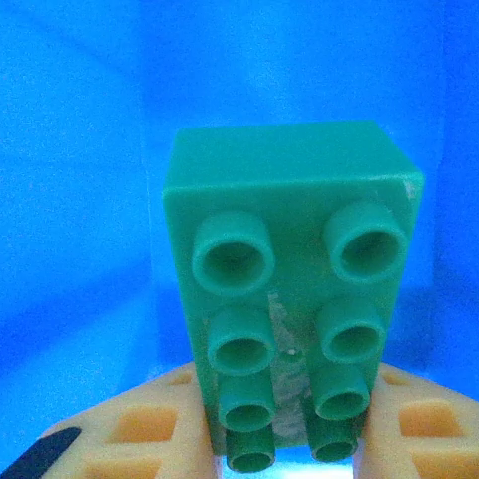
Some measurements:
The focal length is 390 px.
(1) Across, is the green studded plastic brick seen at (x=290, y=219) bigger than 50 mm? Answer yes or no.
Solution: no
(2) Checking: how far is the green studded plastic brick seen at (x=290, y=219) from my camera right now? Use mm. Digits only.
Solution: 53
